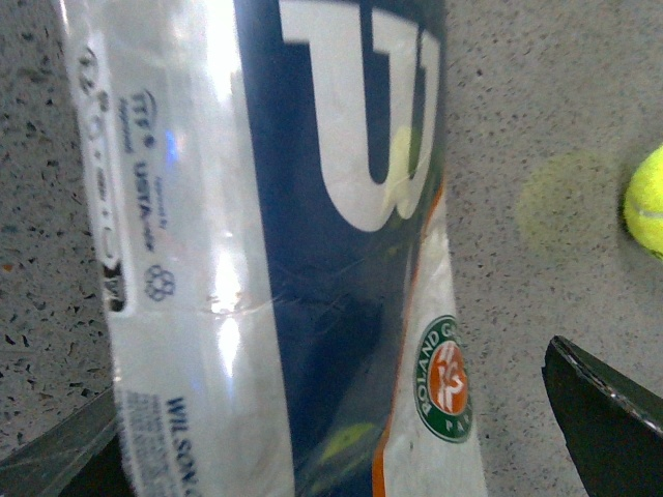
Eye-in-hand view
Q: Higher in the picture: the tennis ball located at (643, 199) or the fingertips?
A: the tennis ball located at (643, 199)
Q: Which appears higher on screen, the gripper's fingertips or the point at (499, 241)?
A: the point at (499, 241)
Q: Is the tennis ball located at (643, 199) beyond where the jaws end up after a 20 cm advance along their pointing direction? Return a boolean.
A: false
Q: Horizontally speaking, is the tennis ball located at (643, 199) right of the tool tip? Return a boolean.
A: true
